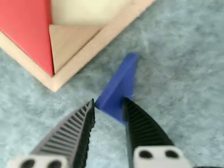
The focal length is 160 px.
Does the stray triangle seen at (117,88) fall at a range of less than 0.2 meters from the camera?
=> Yep
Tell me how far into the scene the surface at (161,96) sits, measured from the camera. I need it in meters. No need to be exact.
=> The camera is 0.14 meters from the surface at (161,96).
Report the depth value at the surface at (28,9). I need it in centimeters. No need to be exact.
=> Somewhere near 10 centimeters.
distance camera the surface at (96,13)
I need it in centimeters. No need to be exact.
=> The camera is 11 centimeters from the surface at (96,13).
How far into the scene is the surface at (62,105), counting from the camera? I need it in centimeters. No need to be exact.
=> I'd say 14 centimeters.
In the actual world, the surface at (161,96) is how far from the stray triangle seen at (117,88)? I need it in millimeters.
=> Looks like 43 millimeters.
